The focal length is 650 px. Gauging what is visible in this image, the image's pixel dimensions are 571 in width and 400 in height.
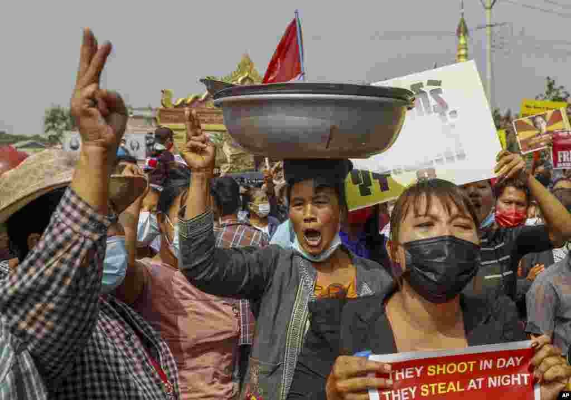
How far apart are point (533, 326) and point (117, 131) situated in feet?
9.39

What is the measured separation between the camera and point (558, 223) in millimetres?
3357

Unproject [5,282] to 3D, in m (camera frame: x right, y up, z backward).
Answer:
(-0.65, -0.19, -1.51)

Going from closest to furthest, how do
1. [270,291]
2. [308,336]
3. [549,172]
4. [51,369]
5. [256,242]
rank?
[51,369], [308,336], [270,291], [256,242], [549,172]

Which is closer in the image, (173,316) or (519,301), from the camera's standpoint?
(173,316)

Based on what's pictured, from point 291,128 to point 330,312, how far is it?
2.45ft

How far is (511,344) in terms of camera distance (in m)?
2.07

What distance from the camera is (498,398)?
208 cm

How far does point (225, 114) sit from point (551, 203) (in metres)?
1.75

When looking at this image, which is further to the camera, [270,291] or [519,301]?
[519,301]

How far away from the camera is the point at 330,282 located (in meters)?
3.08

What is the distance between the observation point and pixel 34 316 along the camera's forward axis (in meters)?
1.51

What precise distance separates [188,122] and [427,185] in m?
1.24

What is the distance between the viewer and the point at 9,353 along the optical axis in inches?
58.9

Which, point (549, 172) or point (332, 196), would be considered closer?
point (332, 196)

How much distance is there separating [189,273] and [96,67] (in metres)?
1.43

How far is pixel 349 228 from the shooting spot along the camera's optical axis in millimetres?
4691

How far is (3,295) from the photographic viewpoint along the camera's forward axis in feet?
4.87

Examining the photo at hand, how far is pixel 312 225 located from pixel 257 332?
561mm

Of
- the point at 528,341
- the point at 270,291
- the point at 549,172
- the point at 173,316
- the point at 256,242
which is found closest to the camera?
the point at 528,341

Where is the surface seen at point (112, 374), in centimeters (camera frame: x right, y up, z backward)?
(-51, -52, -193)

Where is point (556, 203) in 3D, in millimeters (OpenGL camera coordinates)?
(1401, -16, -3361)

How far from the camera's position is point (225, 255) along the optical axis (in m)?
2.84
